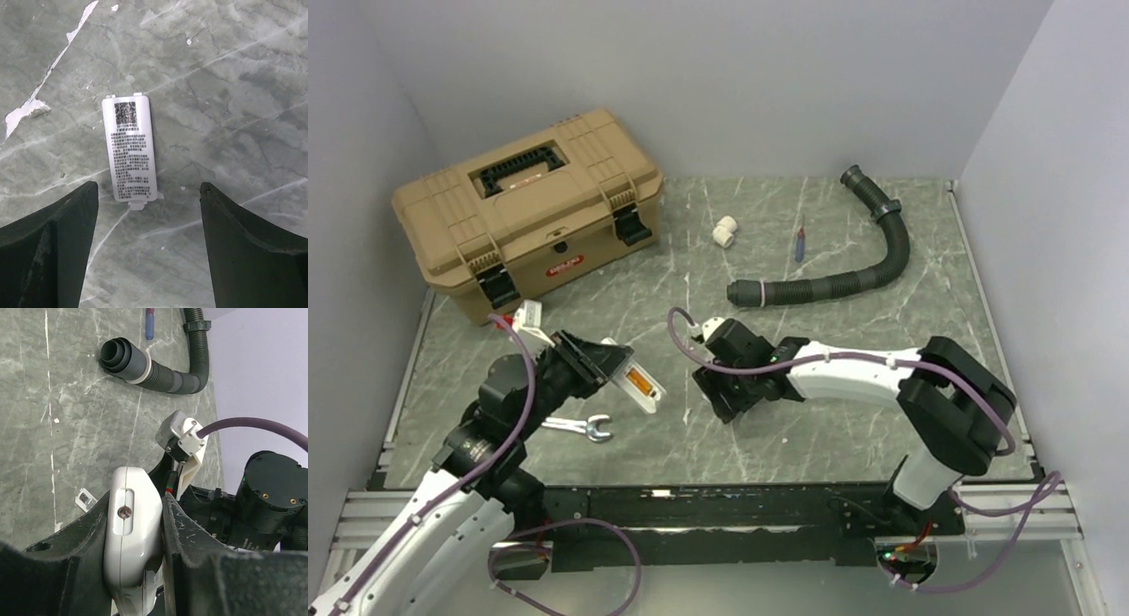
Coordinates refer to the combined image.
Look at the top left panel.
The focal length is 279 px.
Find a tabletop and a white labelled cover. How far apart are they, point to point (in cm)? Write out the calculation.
Tabletop: pixel (298, 97), depth ≈ 13.2 cm
White labelled cover: pixel (130, 151), depth ≈ 14.8 cm
Difference in the image plane ≈ 8.5 cm
Depth difference = 14.8 − 13.2 = 1.6 cm
Total distance = √(difference in the image plane² + depth difference²) = √(8.5² + 1.6²) = 8.6 cm
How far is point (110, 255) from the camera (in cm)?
17.9
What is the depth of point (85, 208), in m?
0.123
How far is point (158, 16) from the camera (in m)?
0.124
